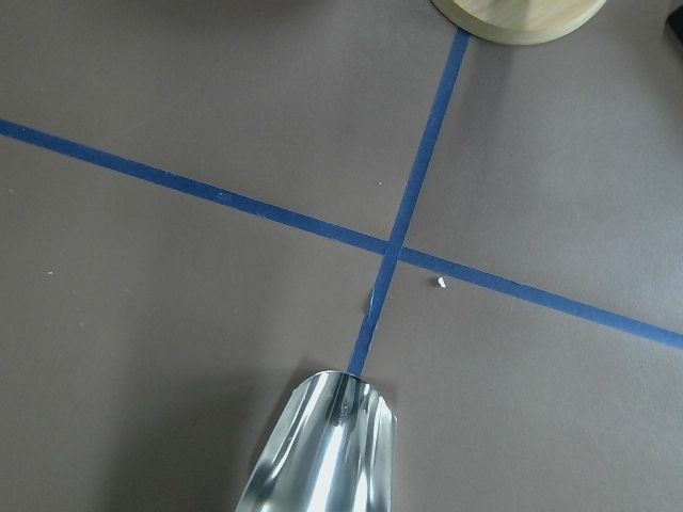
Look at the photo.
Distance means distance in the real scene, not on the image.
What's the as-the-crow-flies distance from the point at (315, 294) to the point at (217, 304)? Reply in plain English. The vector from the point at (315, 294) to the point at (217, 304) has a length of 0.066 m.
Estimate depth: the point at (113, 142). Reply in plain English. The estimated depth of the point at (113, 142) from the camera is 0.329 m.
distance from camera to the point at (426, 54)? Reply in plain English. From the viewpoint of this photo, the point at (426, 54) is 0.336 m away.
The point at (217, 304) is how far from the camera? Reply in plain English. The point at (217, 304) has a depth from the camera of 0.332 m.
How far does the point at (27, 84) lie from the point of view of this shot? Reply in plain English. The range from the camera to the point at (27, 84) is 0.326 m.
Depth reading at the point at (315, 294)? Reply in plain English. Relative to the camera, the point at (315, 294) sits at a depth of 0.335 m.
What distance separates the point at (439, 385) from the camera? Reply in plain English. Relative to the camera, the point at (439, 385) sits at a depth of 0.338 m.
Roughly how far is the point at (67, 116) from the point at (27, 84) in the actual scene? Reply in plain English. The distance of the point at (67, 116) from the point at (27, 84) is about 0.034 m.
